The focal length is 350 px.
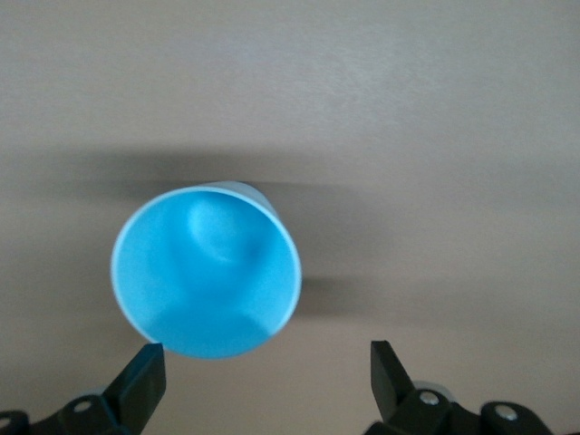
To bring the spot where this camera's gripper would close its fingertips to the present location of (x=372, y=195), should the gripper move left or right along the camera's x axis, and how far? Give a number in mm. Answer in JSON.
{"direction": "right", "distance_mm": 60}

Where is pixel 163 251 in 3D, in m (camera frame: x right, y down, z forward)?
(-0.070, 0.018, 0.192)

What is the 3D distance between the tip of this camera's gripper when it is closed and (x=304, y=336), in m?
0.083

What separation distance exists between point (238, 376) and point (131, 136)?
17.5 centimetres

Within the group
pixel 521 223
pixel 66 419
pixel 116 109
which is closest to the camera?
pixel 66 419

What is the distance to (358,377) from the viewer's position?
25.2 cm

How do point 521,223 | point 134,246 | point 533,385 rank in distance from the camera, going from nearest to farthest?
point 134,246 → point 521,223 → point 533,385

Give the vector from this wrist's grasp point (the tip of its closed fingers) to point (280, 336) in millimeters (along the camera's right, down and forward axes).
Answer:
(3, 21, 77)

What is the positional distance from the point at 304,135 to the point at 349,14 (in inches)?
2.69

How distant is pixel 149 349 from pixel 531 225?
0.234m

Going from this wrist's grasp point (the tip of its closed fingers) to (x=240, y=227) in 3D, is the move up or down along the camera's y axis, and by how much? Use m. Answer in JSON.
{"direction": "up", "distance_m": 0.055}

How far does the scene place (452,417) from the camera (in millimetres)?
98

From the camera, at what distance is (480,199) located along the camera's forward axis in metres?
0.219

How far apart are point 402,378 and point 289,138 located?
13.9cm

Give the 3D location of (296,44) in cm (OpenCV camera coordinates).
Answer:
(0.2, -9.6, 19.2)

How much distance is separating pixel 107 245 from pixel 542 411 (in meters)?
0.338

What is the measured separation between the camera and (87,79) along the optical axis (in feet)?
0.631

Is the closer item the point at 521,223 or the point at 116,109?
the point at 116,109

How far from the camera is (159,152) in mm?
205

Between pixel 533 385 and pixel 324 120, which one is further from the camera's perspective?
pixel 533 385

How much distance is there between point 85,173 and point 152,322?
106 mm

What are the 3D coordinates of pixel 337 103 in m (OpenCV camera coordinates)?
(0.026, -0.066, 0.201)

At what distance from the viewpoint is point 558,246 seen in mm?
230

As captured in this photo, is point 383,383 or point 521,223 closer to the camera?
point 383,383

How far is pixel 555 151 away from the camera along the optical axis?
0.213 meters

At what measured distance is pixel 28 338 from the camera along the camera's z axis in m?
0.234

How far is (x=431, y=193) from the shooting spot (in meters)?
0.217
